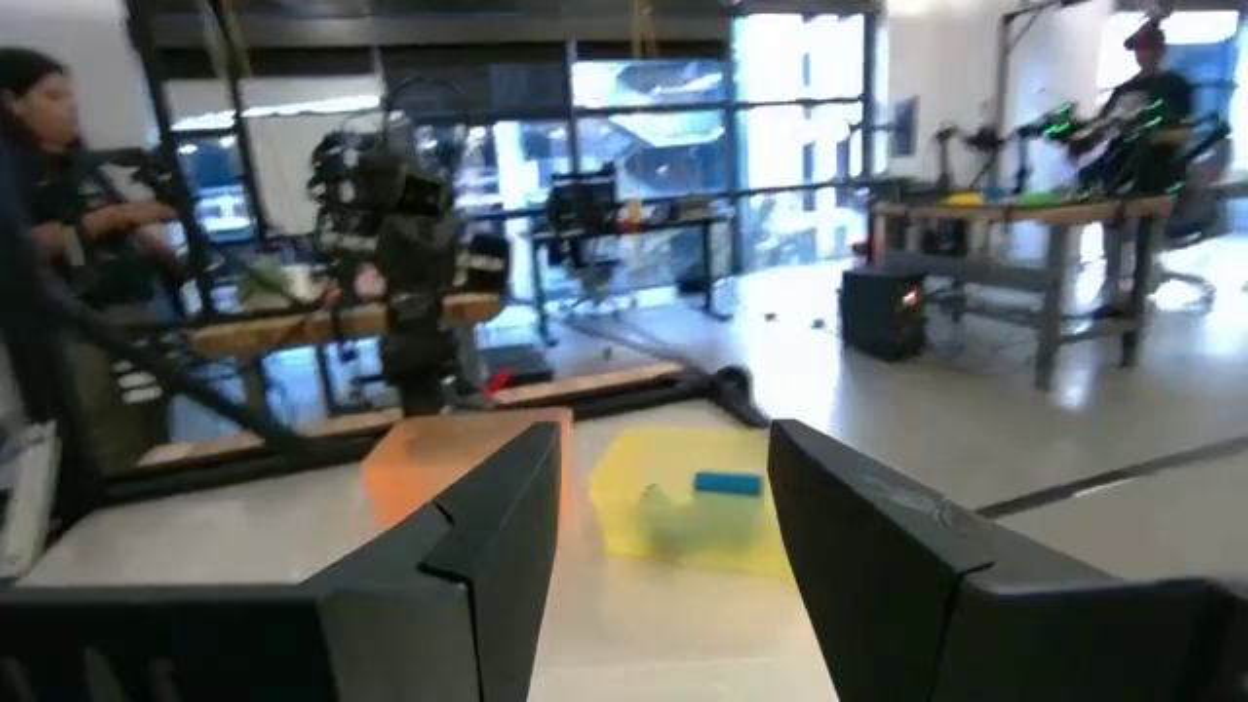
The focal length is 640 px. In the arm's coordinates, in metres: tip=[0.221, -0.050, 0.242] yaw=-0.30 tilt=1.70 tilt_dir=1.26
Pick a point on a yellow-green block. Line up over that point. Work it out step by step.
Yellow-green block: pixel (673, 525)
Spot straight below the gripper: below the image
Offset right in the image ≈ 0.016 m
Offset up in the image ≈ 0.354 m
Image right, in the arm's axes = (cos(yaw), sin(yaw)) = (cos(-0.30), sin(-0.30)) = (0.955, -0.296)
Image up, in the arm's axes = (-sin(yaw), cos(yaw)) = (0.296, 0.955)
Move = offset right × image right + offset up × image up = 0.016 × (0.955, -0.296) + 0.354 × (0.296, 0.955) = (0.120, 0.333) m
Target = tip + move = (0.221, -0.050) + (0.120, 0.333) = (0.341, 0.283) m
Distance to move = √(0.120² + 0.333²) = 0.354 m
Already lined up (within 0.02 m)? 0.354 ≥ 0.02, so no
